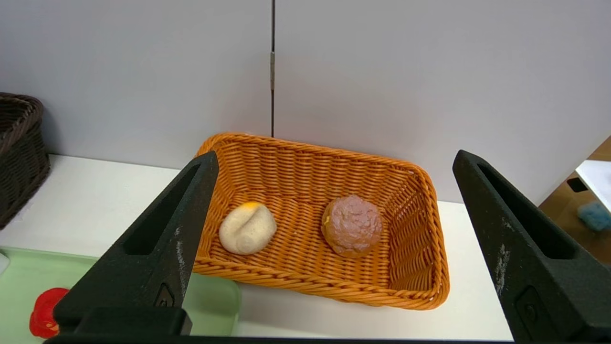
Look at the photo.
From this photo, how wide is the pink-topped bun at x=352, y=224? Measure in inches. About 3 inches.
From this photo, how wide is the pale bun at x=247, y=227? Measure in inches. About 3 inches.
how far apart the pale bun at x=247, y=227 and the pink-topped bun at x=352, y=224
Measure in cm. About 12 centimeters.
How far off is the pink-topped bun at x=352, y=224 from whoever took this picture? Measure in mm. About 356 millimeters.
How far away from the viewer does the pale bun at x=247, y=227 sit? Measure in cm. About 36 centimeters.
